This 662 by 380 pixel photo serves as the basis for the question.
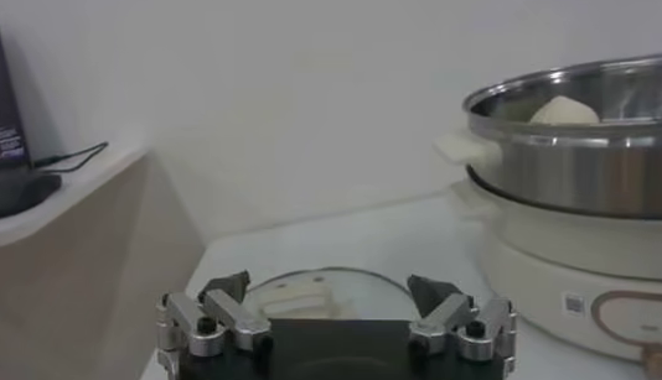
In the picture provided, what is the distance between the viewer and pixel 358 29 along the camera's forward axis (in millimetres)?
664

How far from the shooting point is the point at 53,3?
0.641m

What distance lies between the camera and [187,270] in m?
0.809

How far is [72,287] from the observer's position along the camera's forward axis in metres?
0.814

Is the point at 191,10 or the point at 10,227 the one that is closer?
the point at 10,227

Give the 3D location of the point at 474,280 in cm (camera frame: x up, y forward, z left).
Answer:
(-11.3, 52.1, -17.9)

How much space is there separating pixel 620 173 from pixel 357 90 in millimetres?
459

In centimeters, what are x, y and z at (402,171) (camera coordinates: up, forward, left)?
(3.4, 74.9, -12.9)

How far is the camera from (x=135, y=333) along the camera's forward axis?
85.4 cm

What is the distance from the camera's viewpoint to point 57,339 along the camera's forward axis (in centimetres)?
85.3

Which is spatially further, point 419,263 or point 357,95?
point 357,95

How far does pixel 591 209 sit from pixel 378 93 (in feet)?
1.429

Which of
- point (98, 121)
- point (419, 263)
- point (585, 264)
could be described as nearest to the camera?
point (585, 264)

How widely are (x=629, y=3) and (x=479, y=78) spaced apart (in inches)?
9.84

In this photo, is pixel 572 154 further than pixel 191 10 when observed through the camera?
No

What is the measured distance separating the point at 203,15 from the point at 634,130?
60.7 centimetres

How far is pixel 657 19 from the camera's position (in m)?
0.661

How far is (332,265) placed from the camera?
24.15 inches

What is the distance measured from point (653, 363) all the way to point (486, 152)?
21.5 cm

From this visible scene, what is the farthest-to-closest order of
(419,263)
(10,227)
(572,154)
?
1. (419,263)
2. (10,227)
3. (572,154)

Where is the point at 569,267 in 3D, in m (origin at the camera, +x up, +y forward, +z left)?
(-0.068, 0.363, -0.208)

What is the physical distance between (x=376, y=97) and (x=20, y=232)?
538mm

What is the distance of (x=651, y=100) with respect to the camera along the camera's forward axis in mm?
485
